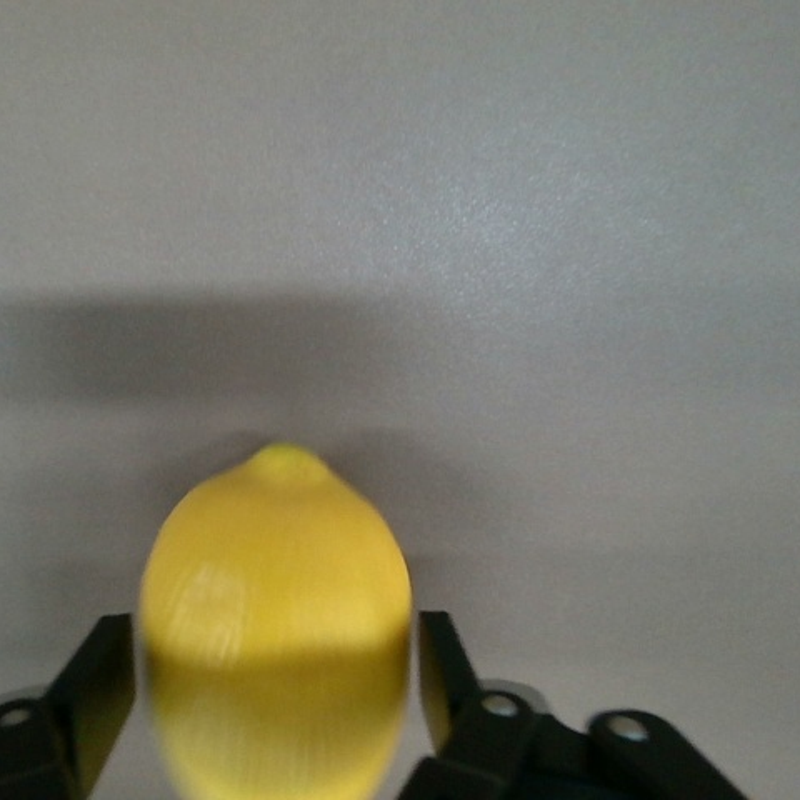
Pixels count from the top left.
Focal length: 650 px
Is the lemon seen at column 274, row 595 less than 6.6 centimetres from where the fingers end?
Yes.
